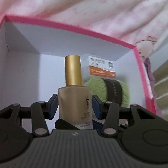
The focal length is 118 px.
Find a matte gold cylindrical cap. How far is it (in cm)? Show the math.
Location: (73, 70)
Opposite edges: (72, 55), (74, 84)
Size in the image = sqrt((74 - 72)^2 + (84 - 55)^2) = 29 px
True size ≈ 4.0 cm
Distance from the camera = focal length * true size / size in the image = 118 * 4.0 / 29 = 16.3 cm
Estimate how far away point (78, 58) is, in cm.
16.2
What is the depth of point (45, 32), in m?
0.196
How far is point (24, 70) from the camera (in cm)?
23.7
